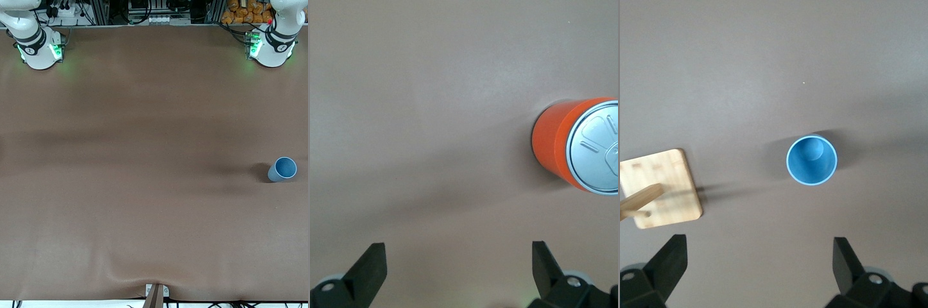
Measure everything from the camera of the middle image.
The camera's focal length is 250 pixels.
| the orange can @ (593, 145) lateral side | right |
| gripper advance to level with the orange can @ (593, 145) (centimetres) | 26.7 |
